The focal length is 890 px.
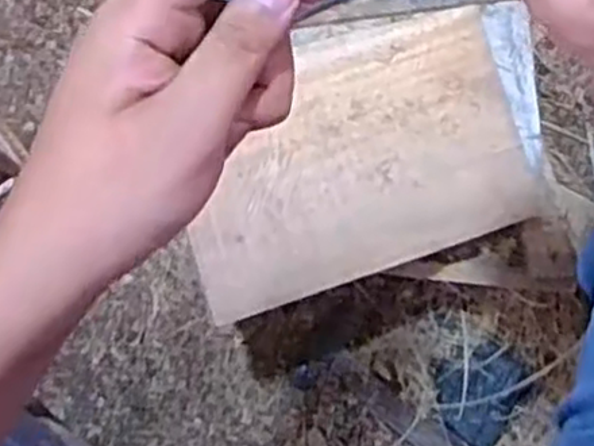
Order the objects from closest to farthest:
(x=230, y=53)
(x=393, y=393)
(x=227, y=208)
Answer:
(x=230, y=53) < (x=227, y=208) < (x=393, y=393)

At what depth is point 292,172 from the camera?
708 mm

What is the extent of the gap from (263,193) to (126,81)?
41.7cm

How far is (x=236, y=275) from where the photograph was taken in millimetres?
701

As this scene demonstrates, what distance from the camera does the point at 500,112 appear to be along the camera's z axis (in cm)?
74.6

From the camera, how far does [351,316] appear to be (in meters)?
0.907

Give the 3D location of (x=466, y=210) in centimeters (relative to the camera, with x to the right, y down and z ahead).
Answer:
(14.0, -1.1, 73.3)

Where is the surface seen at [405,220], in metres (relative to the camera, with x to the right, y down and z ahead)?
(0.089, -0.002, 0.727)

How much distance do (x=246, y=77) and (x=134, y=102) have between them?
37 millimetres

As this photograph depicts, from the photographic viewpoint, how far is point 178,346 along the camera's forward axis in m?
0.927

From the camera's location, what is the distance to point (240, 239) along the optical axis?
2.305 ft

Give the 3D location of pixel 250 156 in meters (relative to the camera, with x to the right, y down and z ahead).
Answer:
(-0.036, -0.053, 0.704)

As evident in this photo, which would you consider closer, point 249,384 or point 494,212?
point 494,212

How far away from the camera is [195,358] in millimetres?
921

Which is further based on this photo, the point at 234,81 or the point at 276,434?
the point at 276,434

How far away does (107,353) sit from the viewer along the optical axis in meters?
0.955

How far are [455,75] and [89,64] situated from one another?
1.627 ft

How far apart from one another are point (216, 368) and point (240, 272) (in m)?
0.240

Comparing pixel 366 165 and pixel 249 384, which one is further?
pixel 249 384

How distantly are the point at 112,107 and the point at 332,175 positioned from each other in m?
0.438

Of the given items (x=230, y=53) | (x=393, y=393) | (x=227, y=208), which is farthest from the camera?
(x=393, y=393)

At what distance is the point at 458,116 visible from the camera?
731mm

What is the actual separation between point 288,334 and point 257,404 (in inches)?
2.84
